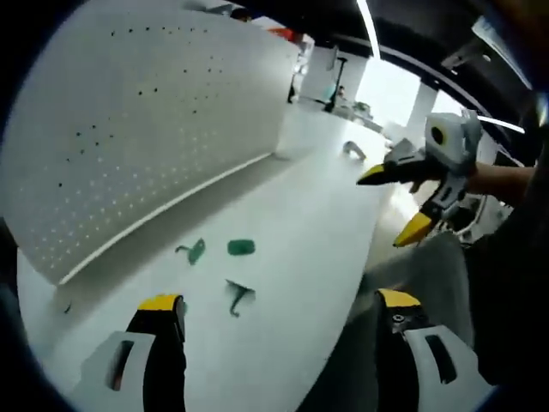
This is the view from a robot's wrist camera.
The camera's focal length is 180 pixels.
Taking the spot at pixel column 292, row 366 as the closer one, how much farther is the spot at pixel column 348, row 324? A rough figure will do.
approx. 62 mm

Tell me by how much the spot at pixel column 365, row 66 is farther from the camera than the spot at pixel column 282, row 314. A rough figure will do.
approx. 3300 mm

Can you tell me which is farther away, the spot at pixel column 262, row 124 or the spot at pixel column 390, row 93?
the spot at pixel column 390, row 93

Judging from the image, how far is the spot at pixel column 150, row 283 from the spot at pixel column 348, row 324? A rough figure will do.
approx. 309 mm

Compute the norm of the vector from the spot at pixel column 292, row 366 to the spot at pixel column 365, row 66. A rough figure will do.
approx. 5996 mm

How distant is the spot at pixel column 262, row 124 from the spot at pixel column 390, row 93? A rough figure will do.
approx. 5434 mm

